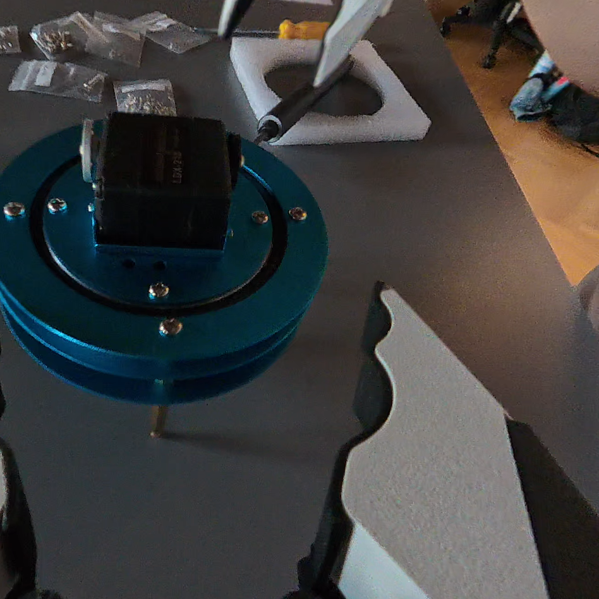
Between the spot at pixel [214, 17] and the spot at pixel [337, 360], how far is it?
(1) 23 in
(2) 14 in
2
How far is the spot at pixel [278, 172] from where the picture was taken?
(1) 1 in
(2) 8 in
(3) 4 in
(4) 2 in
2
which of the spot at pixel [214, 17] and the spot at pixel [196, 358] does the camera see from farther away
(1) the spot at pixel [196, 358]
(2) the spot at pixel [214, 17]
2
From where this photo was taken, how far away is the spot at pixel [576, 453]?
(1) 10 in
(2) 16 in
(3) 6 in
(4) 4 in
1
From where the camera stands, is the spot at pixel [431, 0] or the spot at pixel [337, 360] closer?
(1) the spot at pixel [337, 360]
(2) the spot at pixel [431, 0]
1
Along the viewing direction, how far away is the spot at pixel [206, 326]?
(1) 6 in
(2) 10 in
1
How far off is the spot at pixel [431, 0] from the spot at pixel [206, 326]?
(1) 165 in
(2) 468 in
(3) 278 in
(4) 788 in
1
